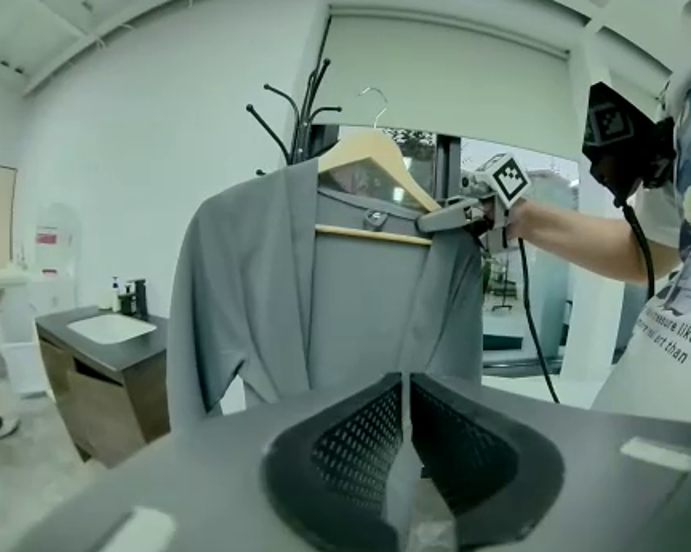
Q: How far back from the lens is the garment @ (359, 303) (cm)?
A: Maybe 36.0cm.
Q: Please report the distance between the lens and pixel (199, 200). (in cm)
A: It's 105.9cm away.
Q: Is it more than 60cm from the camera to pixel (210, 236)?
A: No
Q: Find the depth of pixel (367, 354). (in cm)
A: Its depth is about 36.1cm.
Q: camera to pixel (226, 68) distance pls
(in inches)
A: Roughly 39.4in.
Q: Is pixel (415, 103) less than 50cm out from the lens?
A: No
